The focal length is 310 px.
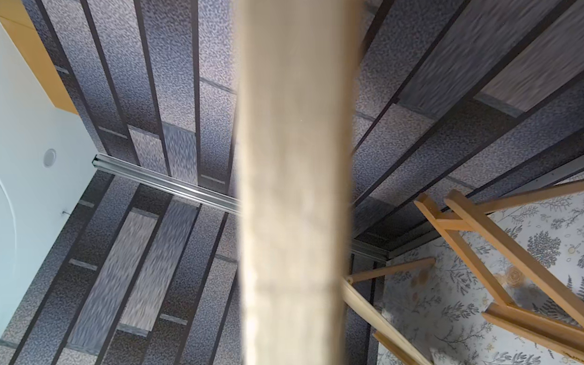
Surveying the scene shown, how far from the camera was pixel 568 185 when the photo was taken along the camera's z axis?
48.2 centimetres

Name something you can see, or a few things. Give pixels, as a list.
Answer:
- blurred band (293, 210)

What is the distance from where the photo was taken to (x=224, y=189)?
3.034ft

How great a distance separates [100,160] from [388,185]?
2.644 ft

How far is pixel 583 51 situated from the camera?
402 mm

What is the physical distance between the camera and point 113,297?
0.78 metres

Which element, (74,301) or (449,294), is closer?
(449,294)

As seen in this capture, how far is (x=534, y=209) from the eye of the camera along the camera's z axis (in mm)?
541

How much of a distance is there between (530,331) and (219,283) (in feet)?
2.29

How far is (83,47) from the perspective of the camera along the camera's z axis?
0.59 metres

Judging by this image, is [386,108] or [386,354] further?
[386,354]

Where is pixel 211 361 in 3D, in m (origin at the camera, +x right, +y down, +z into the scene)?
(-0.209, 0.436, 0.786)

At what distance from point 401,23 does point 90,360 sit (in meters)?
0.91

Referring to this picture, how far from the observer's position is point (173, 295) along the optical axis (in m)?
0.82

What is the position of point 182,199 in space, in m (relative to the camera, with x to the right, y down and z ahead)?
(-0.328, 0.051, 0.936)

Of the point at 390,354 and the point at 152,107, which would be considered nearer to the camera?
the point at 152,107

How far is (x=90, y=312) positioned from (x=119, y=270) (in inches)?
4.38

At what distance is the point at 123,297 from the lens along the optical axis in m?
0.79
